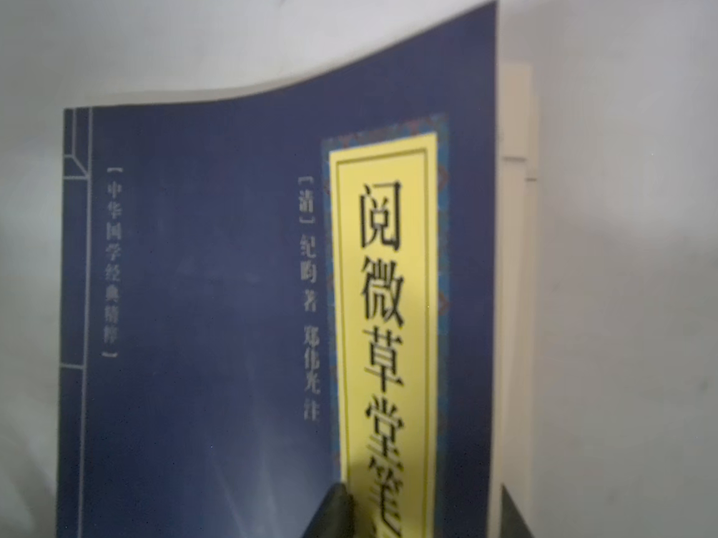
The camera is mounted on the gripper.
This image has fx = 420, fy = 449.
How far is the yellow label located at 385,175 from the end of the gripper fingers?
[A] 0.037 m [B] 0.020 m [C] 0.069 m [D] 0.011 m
C
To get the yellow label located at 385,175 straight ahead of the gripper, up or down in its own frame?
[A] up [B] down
A
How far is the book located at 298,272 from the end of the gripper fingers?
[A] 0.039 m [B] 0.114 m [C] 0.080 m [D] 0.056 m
D
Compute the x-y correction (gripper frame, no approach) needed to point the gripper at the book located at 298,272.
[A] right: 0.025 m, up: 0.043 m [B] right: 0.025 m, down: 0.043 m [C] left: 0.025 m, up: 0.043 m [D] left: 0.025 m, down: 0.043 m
C
